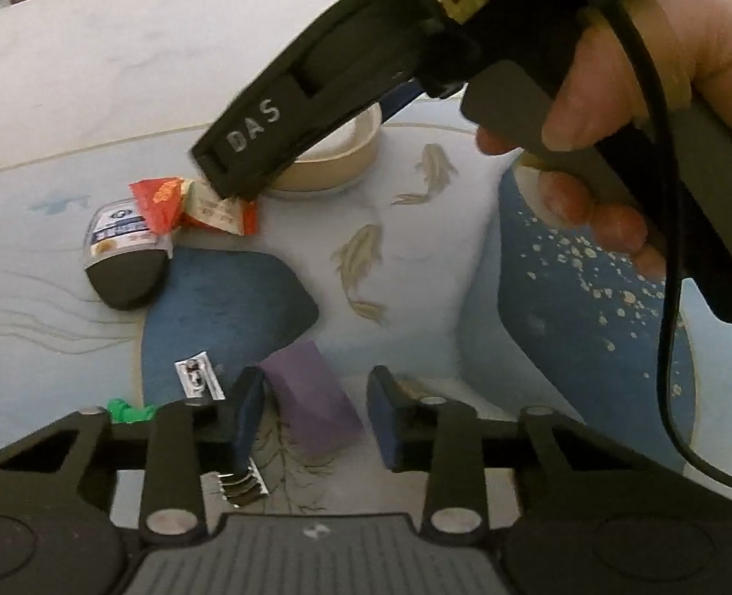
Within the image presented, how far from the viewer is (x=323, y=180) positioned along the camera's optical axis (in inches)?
8.32

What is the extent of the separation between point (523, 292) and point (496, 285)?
0.013 meters

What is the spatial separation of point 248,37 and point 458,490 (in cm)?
32.7

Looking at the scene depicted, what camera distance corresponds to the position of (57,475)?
63 mm

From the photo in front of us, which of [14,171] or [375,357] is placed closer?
[375,357]

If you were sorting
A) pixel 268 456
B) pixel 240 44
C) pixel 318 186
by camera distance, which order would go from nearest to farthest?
pixel 268 456, pixel 318 186, pixel 240 44

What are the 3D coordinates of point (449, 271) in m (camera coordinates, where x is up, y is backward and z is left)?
(0.011, -0.204, -0.036)

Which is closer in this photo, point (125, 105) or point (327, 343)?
point (327, 343)

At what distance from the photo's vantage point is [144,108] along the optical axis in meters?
0.250

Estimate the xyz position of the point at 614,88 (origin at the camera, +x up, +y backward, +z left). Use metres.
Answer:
(0.041, -0.082, -0.052)

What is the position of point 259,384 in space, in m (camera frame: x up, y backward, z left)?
(-0.026, -0.138, 0.031)

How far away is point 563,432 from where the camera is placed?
0.293ft

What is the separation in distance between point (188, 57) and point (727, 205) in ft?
1.032

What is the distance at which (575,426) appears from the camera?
9.1 cm

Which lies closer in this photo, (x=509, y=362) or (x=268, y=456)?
(x=268, y=456)

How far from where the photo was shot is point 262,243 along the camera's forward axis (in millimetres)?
204

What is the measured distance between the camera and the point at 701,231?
100mm

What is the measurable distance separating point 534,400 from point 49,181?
0.257m

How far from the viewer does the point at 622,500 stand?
0.062 metres

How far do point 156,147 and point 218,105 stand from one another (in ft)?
0.155

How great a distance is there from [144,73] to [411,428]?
11.35 inches

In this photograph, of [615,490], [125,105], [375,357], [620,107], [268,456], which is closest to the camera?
[615,490]

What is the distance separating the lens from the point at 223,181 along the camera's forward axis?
12.6cm
